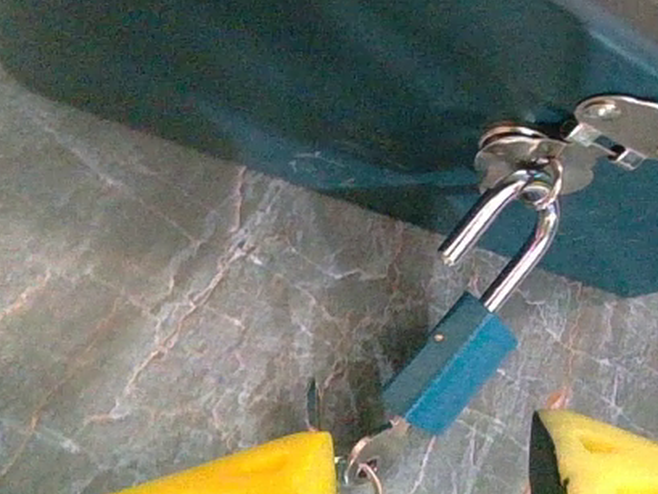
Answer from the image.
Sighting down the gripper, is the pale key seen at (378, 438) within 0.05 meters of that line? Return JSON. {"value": true}
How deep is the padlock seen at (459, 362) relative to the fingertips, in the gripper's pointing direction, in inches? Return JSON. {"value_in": 0.8}
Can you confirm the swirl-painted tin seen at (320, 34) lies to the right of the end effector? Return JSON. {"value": false}
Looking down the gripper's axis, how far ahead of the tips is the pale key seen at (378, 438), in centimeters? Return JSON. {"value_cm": 2.3}
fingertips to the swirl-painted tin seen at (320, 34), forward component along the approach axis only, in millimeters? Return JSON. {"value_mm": 14}
